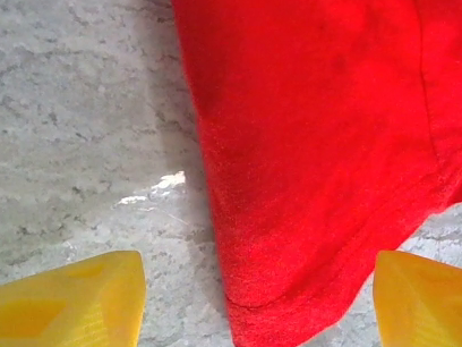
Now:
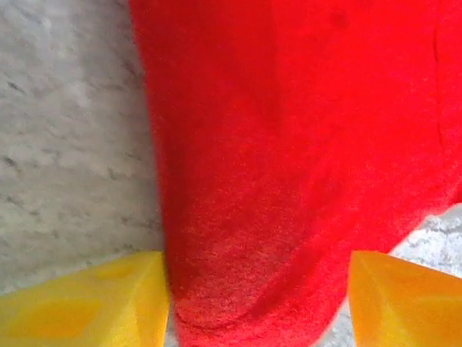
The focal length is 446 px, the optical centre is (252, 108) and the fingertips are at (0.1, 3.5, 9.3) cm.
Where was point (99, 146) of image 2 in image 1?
[140, 176]
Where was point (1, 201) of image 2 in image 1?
[70, 219]
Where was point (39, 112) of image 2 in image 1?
[96, 153]
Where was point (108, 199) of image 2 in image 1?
[148, 216]
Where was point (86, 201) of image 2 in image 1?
[132, 218]
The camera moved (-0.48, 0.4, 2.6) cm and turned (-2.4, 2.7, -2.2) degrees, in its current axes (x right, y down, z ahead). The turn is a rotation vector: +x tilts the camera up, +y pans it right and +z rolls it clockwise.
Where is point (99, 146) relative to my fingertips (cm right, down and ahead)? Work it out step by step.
Same point in image 1: (140, 176)
Lens distortion: small, but there's too little parallax to triangulate reliably
Depth by eye ≈ 8.2 cm
Right of the camera = (x − centre x) × depth ÷ focal length = (99 − 252) × 8.2 ÷ 446 = -2.8 cm
Down from the camera = (y − centre y) × depth ÷ focal length = (146 − 108) × 8.2 ÷ 446 = 0.7 cm
From the fingertips = (right, down, depth) − fingertips = (-2.8, 0.7, 8.2) − (0.1, 3.5, 9.3) = (-2.9, -2.8, -1.1) cm
Would closing now pinch that exact spot? no
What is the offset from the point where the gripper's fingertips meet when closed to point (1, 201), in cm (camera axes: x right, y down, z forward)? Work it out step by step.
Same point in image 1: (70, 219)
Lens distortion: small
Without the rotation = (70, 219) rotated by (2.4, -2.7, 2.2) degrees = (43, 194)
Parallax in x = 43 − 1 = 42 px
Pixels from centre = 43 − 252 = -209 px
Depth = (focal length × move right − pixels from centre × move ahead) ÷ parallax = (446 × (-0.48) − (-209) × 2.6) ÷ 42 = (-214.08 − (-543.4)) ÷ 42 = 329.32 ÷ 42 = 7.8 cm
Right of the camera = (x − centre x) × depth ÷ focal length = (1 − 252) × 7.8 ÷ 446 = -4.4 cm
Down from the camera = (y − centre y) × depth ÷ focal length = (201 − 108) × 7.8 ÷ 446 = 1.6 cm
From the fingertips = (right, down, depth) − fingertips = (-4.4, 1.6, 7.8) − (0.1, 3.5, 9.3) = (-4.5, -1.9, -1.5) cm
Would closing now pinch that exact spot? no
